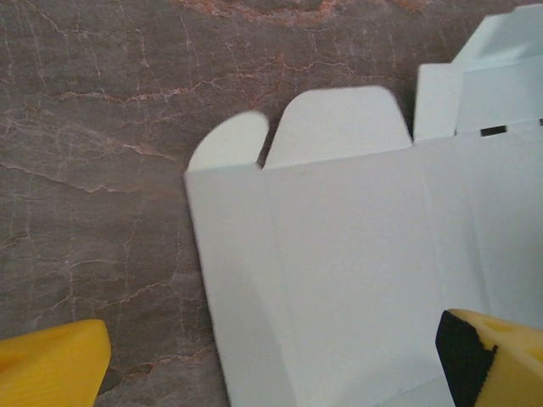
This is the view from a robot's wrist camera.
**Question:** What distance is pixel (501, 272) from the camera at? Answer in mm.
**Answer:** about 227mm

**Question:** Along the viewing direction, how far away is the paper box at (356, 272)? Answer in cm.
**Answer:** about 18.9cm

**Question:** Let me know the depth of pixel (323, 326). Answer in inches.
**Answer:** about 7.1in

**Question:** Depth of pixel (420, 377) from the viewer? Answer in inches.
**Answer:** about 7.8in

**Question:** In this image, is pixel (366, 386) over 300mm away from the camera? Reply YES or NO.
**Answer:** NO

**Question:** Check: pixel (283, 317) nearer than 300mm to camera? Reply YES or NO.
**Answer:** YES

